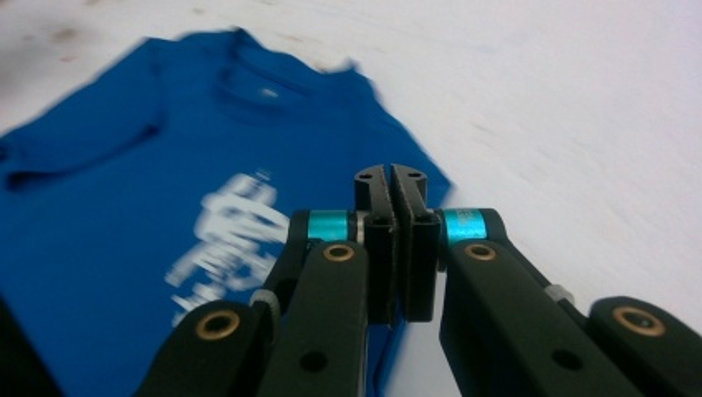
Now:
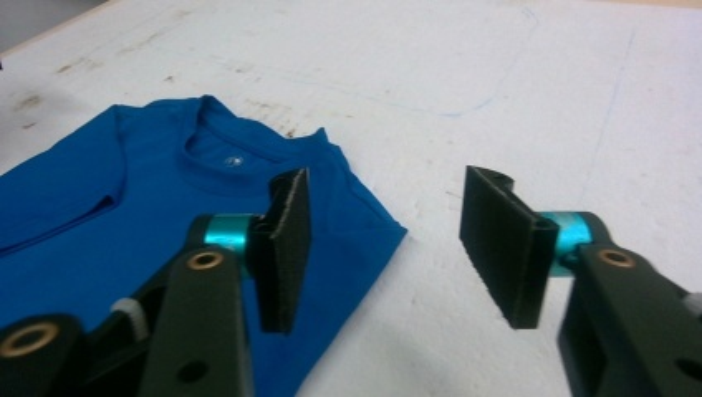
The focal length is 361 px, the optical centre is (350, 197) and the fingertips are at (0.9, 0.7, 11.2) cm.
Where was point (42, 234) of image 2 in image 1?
[96, 160]
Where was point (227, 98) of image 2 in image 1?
[255, 29]
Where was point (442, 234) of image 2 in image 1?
[477, 171]
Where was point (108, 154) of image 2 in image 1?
[147, 87]
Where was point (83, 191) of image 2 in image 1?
[128, 121]
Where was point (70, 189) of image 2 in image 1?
[115, 120]
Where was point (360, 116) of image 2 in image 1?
[389, 49]
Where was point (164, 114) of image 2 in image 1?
[197, 48]
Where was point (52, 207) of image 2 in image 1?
[101, 136]
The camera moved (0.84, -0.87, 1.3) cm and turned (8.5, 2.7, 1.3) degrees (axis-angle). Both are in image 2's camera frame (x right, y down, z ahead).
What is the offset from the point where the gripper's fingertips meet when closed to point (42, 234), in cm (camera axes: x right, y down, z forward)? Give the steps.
In image 1: (96, 160)
Lens distortion: small
Corrected for the turn = (96, 160) rotated by (-8.5, -2.7, -1.3) degrees = (70, 219)
Shift in x = 70 - 42 = 28 px
Pixels from centre = 70 - 350 = -280 px
Depth = (focal length * move right - pixels from centre * move ahead) / shift = (361 * 0.84 - (-280) * 1.3) / 28 = (303.24 - (-364)) / 28 = 667.24 / 28 = 23.8 cm
Right of the camera ≈ -20.5 cm
Down from the camera ≈ 2.4 cm
From the fingertips = (right, down, depth) - fingertips = (-20.5, 2.4, 23.8) - (0.9, 0.7, 11.2) = (-21.4, 1.7, 12.6) cm
Is that point where the fingertips would close? no
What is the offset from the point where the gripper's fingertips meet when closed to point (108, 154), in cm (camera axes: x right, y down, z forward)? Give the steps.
In image 1: (147, 87)
Lens distortion: small
Corrected for the turn = (147, 87) rotated by (-8.5, -2.7, -1.3) degrees = (129, 146)
Shift in x = 129 - 108 = 21 px
Pixels from centre = 129 - 350 = -221 px
Depth = (focal length * move right - pixels from centre * move ahead) / shift = (361 * 0.84 - (-221) * 1.3) / 21 = (303.24 - (-287.3)) / 21 = 590.54 / 21 = 28.1 cm
Right of the camera ≈ -19.0 cm
Down from the camera ≈ -3.4 cm
From the fingertips = (right, down, depth) - fingertips = (-19.0, -3.4, 28.1) - (0.9, 0.7, 11.2) = (-19.9, -4.1, 16.9) cm
Is that point where the fingertips would close? no
